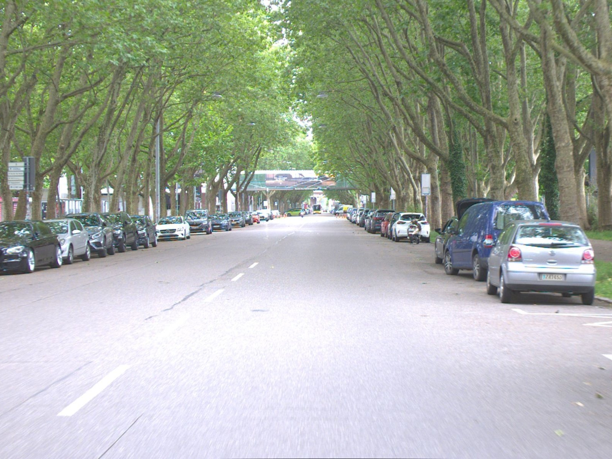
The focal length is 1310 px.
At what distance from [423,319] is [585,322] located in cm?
235

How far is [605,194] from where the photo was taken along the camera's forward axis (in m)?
73.9

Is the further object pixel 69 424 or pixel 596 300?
pixel 596 300

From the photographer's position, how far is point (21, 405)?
33.8ft

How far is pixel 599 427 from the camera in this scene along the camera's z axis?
30.9 ft

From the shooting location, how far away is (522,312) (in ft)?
68.9

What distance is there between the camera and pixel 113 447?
852 cm

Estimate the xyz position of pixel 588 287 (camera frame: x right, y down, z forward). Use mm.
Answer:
(4791, 970, 22190)

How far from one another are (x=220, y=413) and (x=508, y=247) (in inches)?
613

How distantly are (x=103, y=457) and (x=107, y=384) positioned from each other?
3389 millimetres

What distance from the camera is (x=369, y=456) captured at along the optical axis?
8.19 meters

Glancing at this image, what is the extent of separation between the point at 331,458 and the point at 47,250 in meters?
28.7

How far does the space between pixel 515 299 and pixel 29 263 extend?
16.4 m

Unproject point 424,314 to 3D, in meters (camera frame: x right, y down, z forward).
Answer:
(1.81, 1.30, 20.04)

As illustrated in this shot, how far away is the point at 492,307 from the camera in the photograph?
21743 mm

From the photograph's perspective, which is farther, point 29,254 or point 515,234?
point 29,254

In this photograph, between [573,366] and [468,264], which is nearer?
[573,366]

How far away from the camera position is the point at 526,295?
74.3 feet

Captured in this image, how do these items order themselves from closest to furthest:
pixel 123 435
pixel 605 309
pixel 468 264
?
pixel 123 435, pixel 605 309, pixel 468 264

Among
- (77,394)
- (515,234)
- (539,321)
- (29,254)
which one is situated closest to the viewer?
(77,394)

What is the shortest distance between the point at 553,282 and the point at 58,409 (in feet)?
44.5

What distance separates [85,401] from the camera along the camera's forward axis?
10.4 metres

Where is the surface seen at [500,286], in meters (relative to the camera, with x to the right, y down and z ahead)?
(3.75, 1.09, 25.22)
